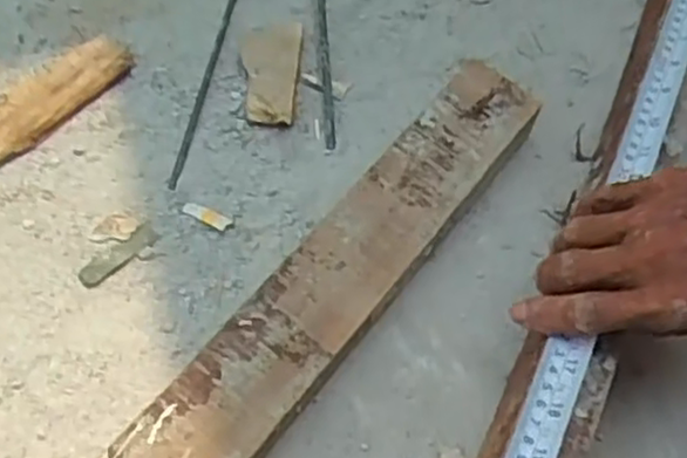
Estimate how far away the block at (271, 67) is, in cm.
59.9
